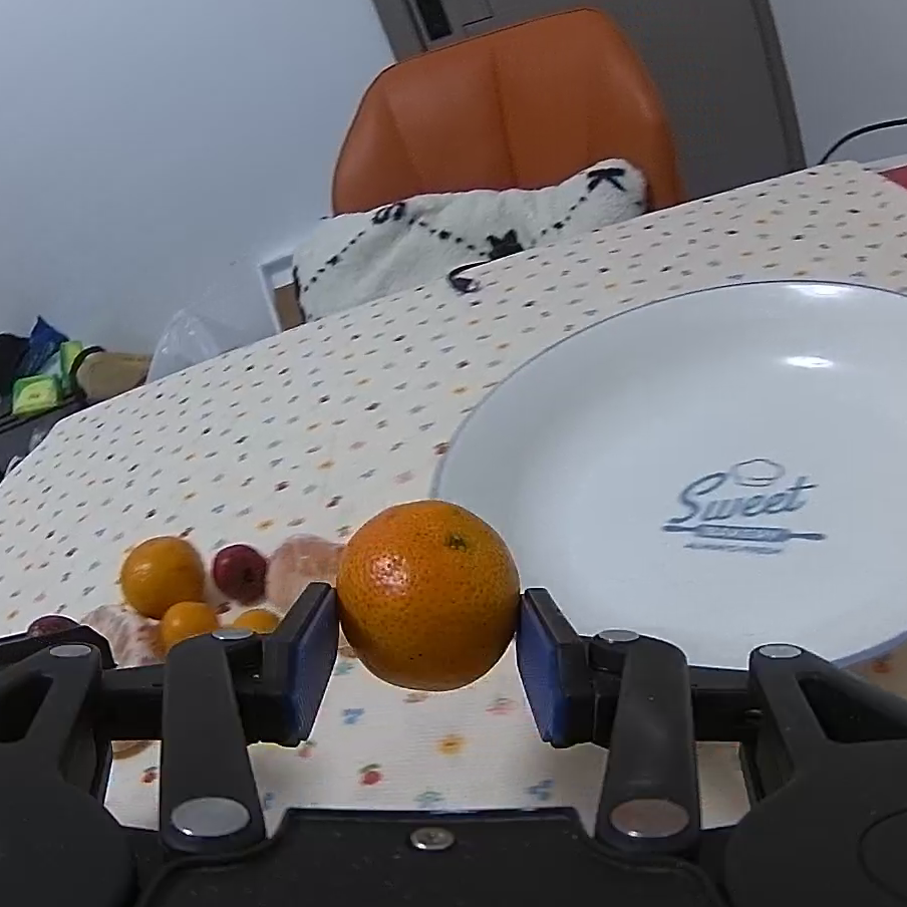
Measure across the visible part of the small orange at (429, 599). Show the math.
Real size ≈ 3.4 cm
Opposite edges: (418, 502), (440, 689)
Size in the image = √((440 − 418)² + (689 − 502)²) = 188 px
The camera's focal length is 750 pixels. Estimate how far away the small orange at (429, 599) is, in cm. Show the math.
Distance = focal length × real size ÷ size in the image = 750 × 3.4 ÷ 188 = 13.6 cm
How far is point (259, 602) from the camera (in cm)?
30.2
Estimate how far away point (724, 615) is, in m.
0.207
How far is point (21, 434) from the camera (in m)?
1.910
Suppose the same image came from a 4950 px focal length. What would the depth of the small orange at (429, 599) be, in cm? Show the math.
Distance = focal length × real size ÷ size in the image = 4950 × 3.4 ÷ 188 = 89.5 cm
